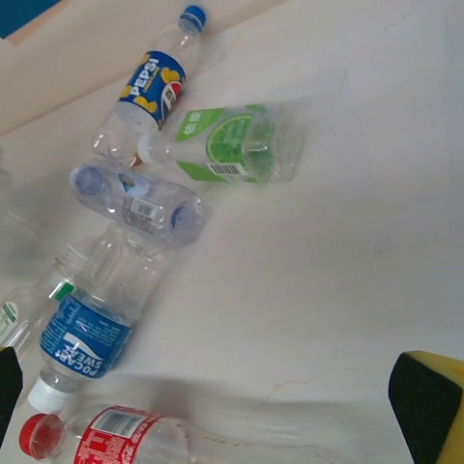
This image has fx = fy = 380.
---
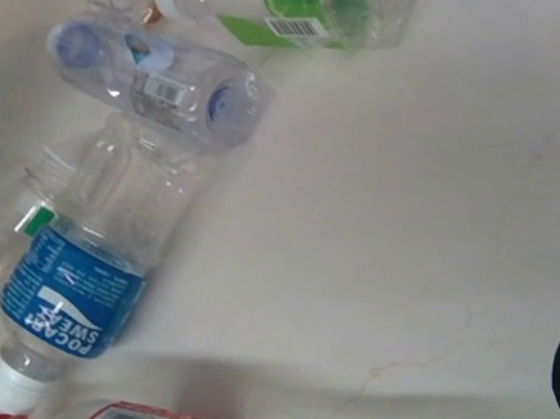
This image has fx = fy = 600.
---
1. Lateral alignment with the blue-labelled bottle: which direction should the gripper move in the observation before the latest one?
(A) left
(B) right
(A)
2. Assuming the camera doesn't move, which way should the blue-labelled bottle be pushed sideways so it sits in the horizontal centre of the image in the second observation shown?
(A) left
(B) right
(B)
